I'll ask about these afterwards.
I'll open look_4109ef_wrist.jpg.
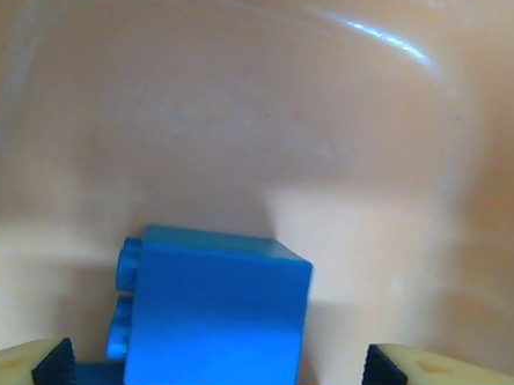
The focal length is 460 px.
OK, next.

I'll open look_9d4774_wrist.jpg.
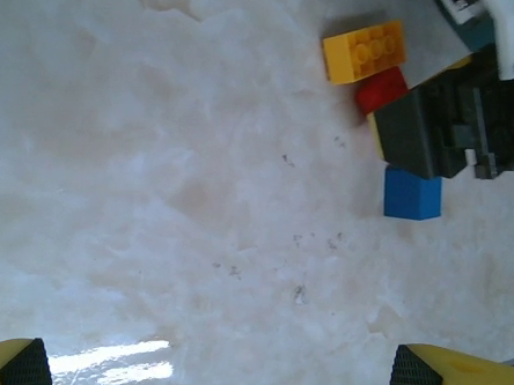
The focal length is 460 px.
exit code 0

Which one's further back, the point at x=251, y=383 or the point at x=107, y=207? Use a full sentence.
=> As for the point at x=251, y=383 and the point at x=107, y=207, the farther away is the point at x=251, y=383.
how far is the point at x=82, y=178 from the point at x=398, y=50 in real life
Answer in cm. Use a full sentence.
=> The distance from the point at x=398, y=50 to the point at x=82, y=178 is 24.5 cm.
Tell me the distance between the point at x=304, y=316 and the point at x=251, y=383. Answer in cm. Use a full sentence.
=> The distance of the point at x=304, y=316 from the point at x=251, y=383 is about 6.0 cm.
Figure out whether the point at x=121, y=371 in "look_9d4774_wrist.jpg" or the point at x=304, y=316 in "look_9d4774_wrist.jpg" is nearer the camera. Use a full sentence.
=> Weighing the point at x=304, y=316 in "look_9d4774_wrist.jpg" against the point at x=121, y=371 in "look_9d4774_wrist.jpg" for camera distance, the nearer is the point at x=121, y=371 in "look_9d4774_wrist.jpg".
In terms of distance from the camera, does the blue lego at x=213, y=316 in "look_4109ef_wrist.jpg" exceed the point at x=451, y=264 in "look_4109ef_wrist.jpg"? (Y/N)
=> N
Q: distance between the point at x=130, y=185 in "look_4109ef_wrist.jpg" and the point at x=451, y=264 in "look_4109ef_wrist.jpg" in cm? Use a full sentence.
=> Taking depth into account, the point at x=130, y=185 in "look_4109ef_wrist.jpg" and the point at x=451, y=264 in "look_4109ef_wrist.jpg" are 9.8 cm apart.
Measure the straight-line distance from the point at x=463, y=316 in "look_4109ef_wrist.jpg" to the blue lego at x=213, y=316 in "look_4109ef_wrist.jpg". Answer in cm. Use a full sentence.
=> Measured in 3D, the distance from the point at x=463, y=316 in "look_4109ef_wrist.jpg" to the blue lego at x=213, y=316 in "look_4109ef_wrist.jpg" is 7.8 cm.
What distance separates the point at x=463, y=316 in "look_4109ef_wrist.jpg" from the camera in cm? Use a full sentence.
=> The point at x=463, y=316 in "look_4109ef_wrist.jpg" sits 13.5 cm from the camera.
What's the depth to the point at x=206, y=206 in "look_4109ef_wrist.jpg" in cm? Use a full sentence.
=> The point at x=206, y=206 in "look_4109ef_wrist.jpg" is at a depth of 13.0 cm.
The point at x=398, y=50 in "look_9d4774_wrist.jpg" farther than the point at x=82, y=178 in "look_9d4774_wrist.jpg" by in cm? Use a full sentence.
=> The camera's distance to the point at x=398, y=50 in "look_9d4774_wrist.jpg" is greater than its distance to the point at x=82, y=178 in "look_9d4774_wrist.jpg" by 12.3 cm.
